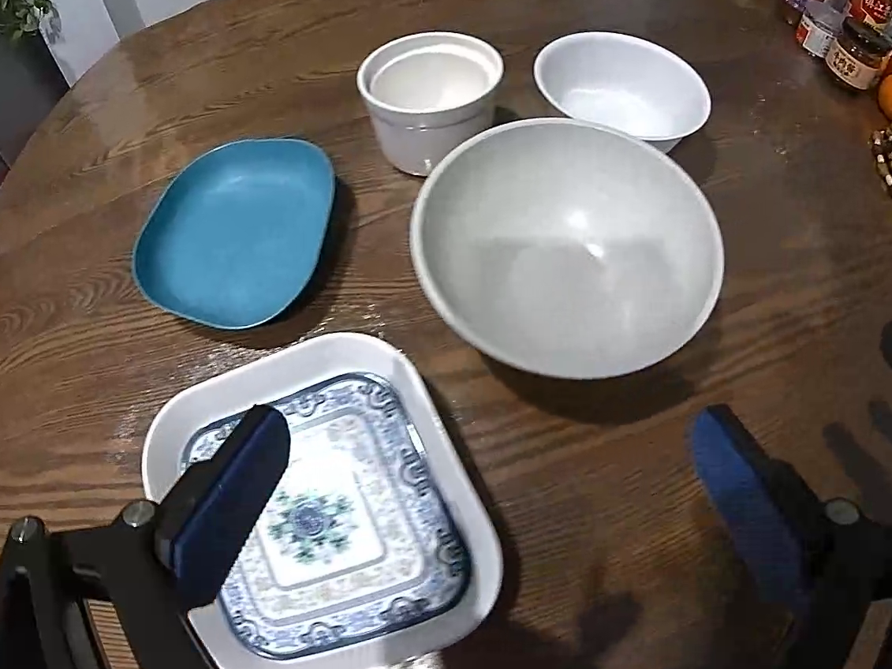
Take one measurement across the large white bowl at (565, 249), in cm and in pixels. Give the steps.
True size: about 14.0 cm
Edge pixels: (412, 215), (720, 283)
Size in the image = sqrt((720 - 412)^2 + (283 - 215)^2) = 315 px
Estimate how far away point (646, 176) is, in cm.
24.6
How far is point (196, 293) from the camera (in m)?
0.247
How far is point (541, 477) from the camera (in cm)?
20.8
